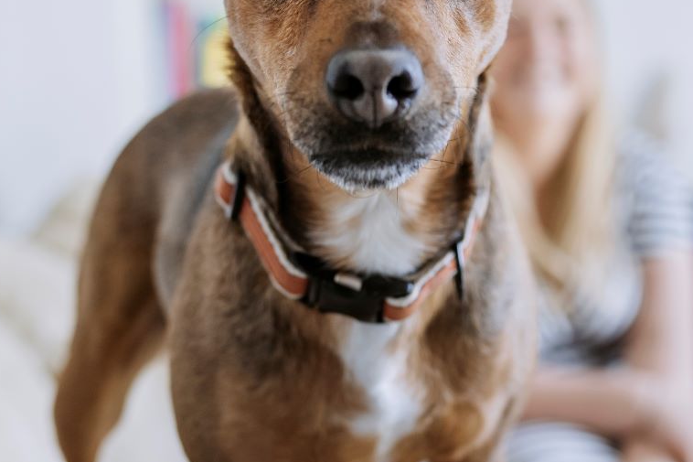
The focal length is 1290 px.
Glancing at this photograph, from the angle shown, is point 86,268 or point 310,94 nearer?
point 310,94

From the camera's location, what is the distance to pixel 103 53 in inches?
156

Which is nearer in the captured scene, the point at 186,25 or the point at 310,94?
the point at 310,94

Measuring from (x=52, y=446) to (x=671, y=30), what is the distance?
2780 mm

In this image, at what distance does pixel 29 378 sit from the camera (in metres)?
1.83

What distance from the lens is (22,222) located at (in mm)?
3239

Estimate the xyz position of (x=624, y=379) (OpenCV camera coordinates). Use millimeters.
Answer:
(383, 204, 1750)

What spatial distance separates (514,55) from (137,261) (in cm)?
90

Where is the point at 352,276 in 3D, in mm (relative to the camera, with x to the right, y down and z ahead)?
(5, 30, 856)

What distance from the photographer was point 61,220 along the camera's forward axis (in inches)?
97.3

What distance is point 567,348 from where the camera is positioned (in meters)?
1.95

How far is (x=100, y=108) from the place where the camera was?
3932 mm

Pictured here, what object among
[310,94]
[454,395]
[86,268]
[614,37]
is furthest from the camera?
[614,37]

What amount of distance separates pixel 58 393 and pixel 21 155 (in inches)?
84.7

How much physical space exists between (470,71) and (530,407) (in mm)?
1034

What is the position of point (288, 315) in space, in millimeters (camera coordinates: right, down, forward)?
(-38, 56, 872)

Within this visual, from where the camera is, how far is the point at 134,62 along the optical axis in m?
4.18

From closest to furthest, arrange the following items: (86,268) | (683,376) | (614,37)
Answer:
(86,268) → (683,376) → (614,37)

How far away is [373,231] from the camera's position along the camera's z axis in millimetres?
874

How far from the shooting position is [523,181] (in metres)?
1.90

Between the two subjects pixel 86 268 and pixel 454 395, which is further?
pixel 86 268

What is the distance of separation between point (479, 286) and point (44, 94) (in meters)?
2.69

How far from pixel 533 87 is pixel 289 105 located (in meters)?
1.12
